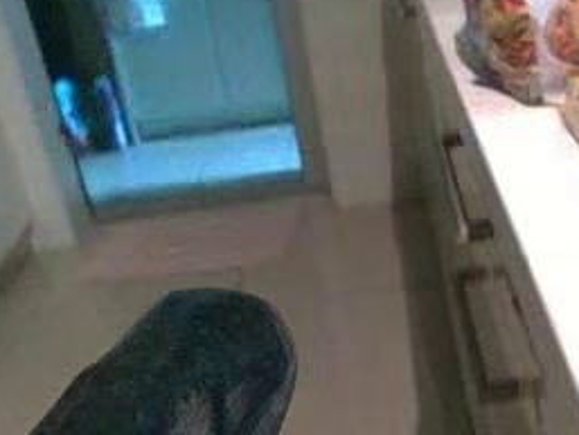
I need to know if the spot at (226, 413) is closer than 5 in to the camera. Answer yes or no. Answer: Yes
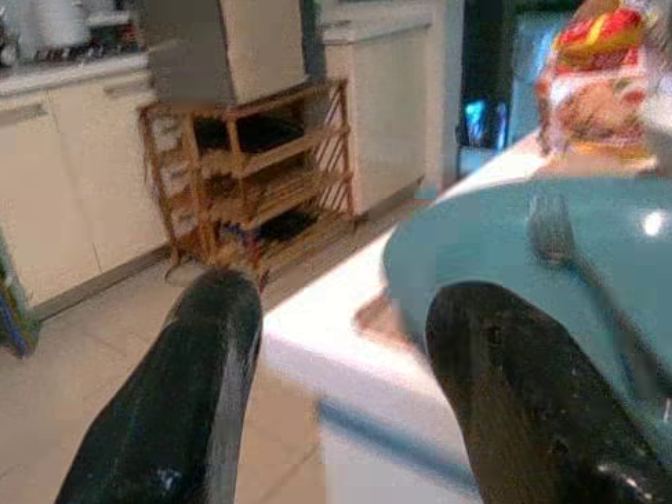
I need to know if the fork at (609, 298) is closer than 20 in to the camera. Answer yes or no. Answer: Yes
